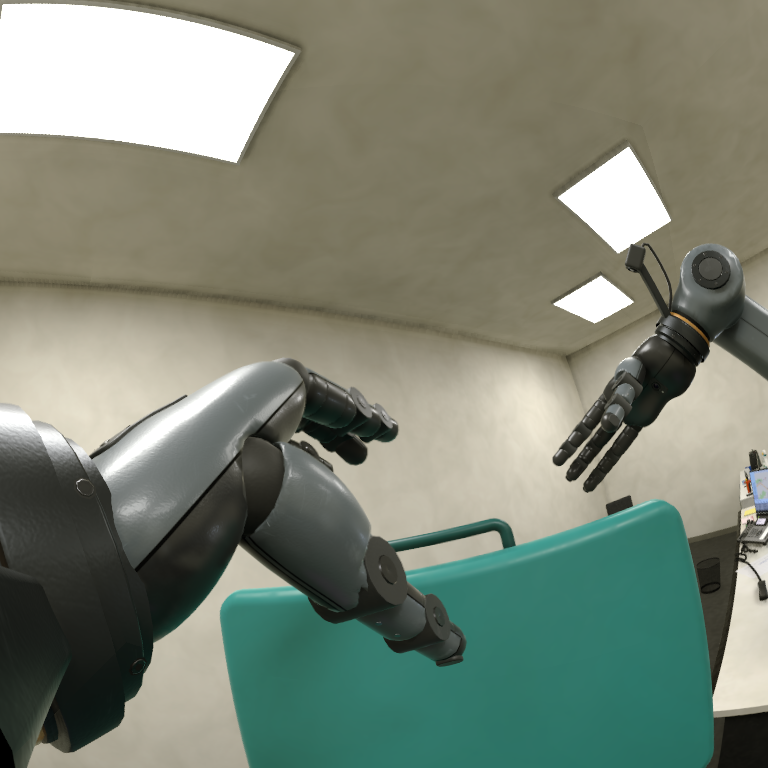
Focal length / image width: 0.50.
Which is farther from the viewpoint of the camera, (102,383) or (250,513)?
(102,383)

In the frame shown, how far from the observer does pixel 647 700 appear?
194mm

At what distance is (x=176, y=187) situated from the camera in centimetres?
152.6

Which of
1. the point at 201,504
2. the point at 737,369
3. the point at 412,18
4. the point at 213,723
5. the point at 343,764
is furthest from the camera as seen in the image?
the point at 737,369

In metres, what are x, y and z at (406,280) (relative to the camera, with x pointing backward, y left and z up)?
(-2.844, -0.172, 0.791)

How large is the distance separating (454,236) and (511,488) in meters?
2.511

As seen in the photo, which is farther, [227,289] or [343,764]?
[227,289]

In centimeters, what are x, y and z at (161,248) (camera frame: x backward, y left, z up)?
(-188.5, 130.7, 79.6)

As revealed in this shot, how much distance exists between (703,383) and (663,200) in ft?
9.890

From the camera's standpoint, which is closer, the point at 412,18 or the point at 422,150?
the point at 412,18

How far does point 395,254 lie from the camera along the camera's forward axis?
8.220ft

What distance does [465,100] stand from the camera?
1403mm

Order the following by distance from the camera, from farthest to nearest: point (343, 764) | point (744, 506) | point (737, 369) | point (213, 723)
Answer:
point (737, 369) > point (744, 506) > point (213, 723) > point (343, 764)

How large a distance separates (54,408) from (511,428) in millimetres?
4049

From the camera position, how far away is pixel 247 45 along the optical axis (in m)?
0.941

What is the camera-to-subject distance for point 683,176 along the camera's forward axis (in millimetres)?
1911

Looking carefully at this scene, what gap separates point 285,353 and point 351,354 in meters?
0.577

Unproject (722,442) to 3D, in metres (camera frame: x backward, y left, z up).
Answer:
(-3.576, -4.434, -0.766)

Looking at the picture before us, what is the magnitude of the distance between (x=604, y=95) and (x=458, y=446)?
293.4 centimetres

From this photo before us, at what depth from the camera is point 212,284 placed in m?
2.348

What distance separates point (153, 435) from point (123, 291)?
2.697m

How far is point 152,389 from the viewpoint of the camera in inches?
79.40

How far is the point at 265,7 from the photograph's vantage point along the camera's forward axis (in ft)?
2.734
